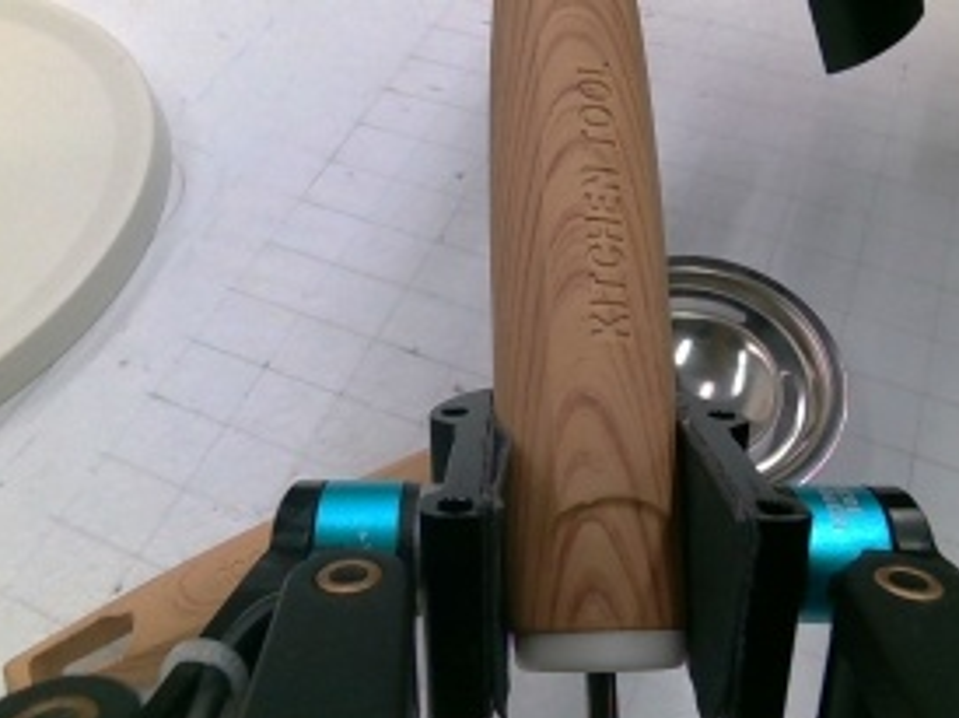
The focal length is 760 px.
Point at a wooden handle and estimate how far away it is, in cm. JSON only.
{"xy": [582, 355], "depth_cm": 7.9}
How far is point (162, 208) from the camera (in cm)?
23.7
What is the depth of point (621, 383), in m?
0.08
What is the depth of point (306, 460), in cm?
19.3
